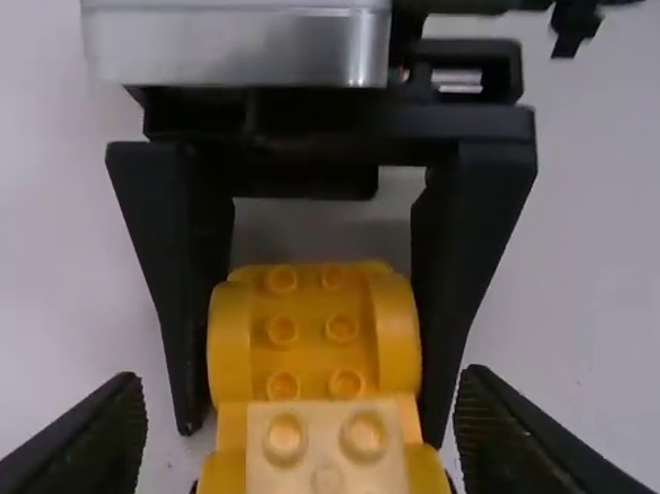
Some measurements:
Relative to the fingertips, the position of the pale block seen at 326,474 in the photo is lower.
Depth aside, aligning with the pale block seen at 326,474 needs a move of 5 mm right and 18 mm down.
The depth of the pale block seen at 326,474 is 100 mm.
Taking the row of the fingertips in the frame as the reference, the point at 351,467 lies below it.
